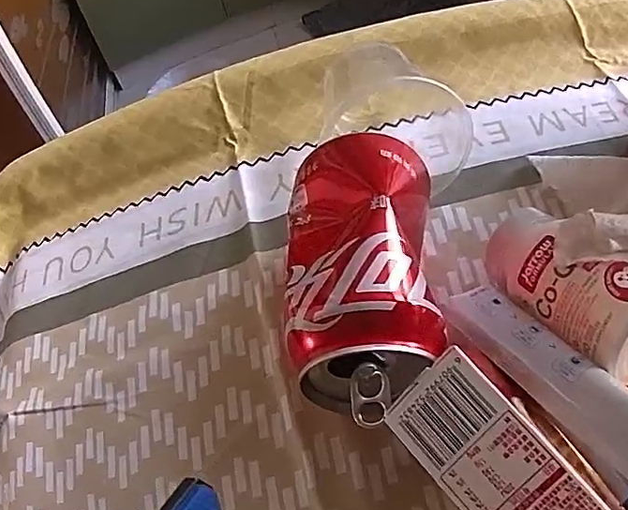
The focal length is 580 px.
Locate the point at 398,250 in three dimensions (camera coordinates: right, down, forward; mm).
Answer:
(30, -2, 203)

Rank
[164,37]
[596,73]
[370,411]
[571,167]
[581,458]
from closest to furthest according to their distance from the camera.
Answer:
[581,458] → [370,411] → [571,167] → [596,73] → [164,37]

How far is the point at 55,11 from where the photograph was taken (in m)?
1.349

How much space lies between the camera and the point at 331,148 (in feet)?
0.822

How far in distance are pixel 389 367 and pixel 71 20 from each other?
64.25 inches

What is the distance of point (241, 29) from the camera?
171.6 cm

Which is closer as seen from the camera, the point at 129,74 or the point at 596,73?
the point at 596,73

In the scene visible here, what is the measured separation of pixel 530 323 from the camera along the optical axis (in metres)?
0.208

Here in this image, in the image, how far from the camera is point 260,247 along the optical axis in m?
0.307

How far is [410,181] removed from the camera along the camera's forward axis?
0.238 m

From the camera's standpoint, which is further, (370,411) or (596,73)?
(596,73)

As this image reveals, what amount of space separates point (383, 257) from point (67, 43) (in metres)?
1.501

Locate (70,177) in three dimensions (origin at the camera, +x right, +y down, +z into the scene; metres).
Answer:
(-0.169, -0.056, 0.371)

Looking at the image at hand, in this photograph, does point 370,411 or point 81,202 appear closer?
point 370,411

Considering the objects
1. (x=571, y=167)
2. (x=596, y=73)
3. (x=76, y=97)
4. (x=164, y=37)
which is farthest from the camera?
(x=164, y=37)

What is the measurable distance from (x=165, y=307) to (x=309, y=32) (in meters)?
1.522

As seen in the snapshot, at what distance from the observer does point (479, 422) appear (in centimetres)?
17.4

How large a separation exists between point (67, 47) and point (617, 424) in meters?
1.579

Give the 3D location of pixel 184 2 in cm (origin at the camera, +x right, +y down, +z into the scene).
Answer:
(-42.0, -74.9, 158.9)

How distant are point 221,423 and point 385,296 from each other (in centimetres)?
11.3

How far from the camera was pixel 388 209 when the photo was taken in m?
0.212

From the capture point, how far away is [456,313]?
22.3cm

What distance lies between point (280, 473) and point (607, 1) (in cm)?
36.8
